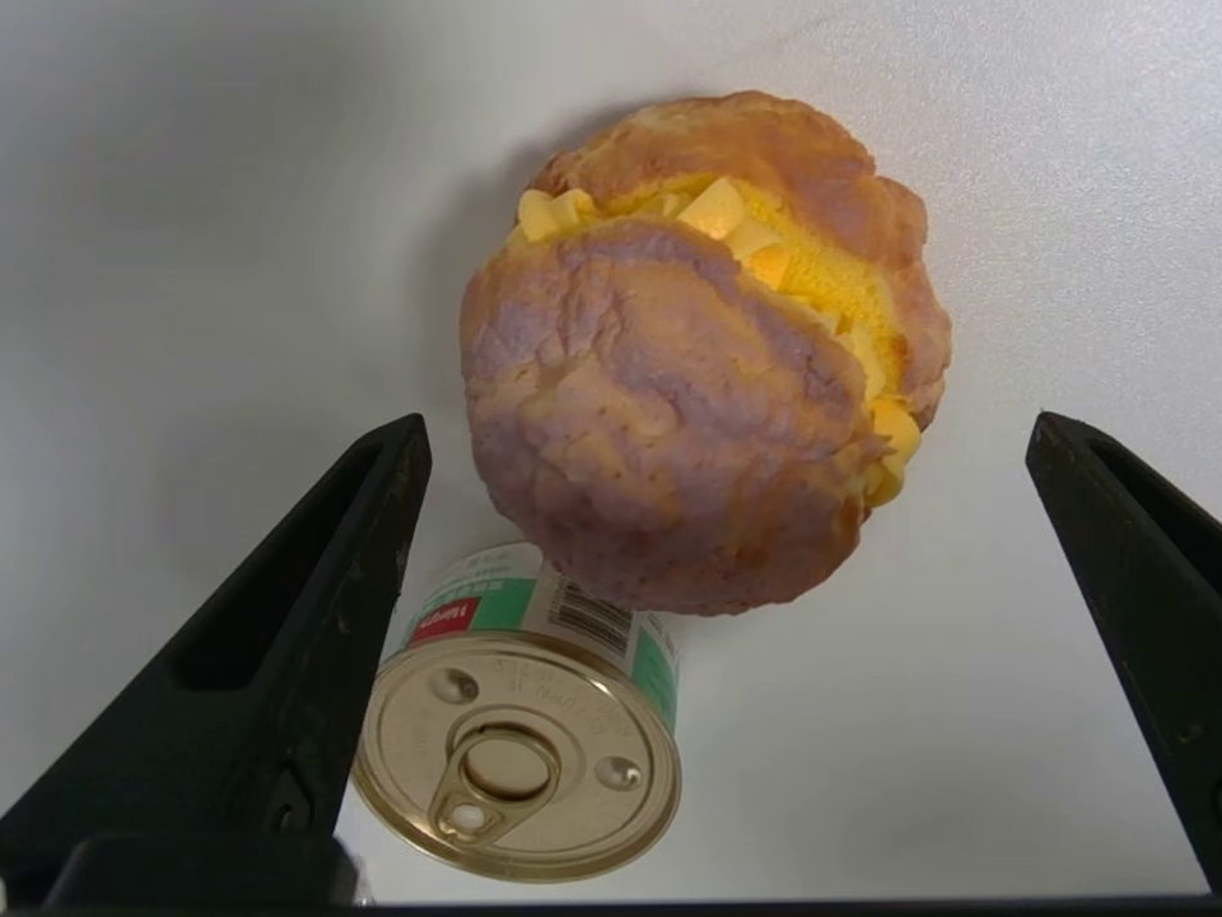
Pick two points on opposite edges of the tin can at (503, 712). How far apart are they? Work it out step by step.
Actual size ≈ 6.2 cm
Opposite edges: (396, 653), (675, 807)
Apparent size = √((675 - 396)² + (807 - 653)²) = 319 px
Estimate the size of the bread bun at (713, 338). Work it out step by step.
Actual size ≈ 7.0 cm
Opposite edges: (546, 553), (863, 147)
Apparent size = √((863 - 546)² + (553 - 147)²) = 515 px
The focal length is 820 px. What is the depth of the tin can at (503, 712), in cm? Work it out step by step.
Depth = focal length × actual size / apparent size = 820 × 6.2 / 319 = 15.9 cm
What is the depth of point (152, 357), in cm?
17.0
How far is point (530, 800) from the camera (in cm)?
16.6
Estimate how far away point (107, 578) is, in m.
0.198
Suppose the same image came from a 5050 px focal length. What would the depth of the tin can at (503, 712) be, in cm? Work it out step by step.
Depth = focal length × actual size / apparent size = 5050 × 6.2 / 319 = 98.2 cm
